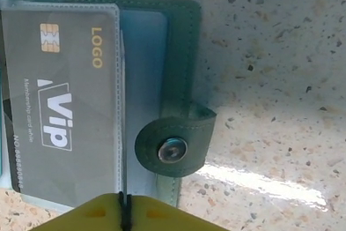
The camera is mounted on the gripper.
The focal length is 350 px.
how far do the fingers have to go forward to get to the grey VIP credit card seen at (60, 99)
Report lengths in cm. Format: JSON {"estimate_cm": 5.6}
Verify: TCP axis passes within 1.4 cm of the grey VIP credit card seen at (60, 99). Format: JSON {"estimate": false}
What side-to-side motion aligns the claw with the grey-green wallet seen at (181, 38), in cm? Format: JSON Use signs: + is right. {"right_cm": 2.2}
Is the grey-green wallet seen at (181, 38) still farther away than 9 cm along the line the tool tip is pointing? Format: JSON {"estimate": false}
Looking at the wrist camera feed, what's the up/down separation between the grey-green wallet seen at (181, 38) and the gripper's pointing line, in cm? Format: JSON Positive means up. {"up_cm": 2.9}
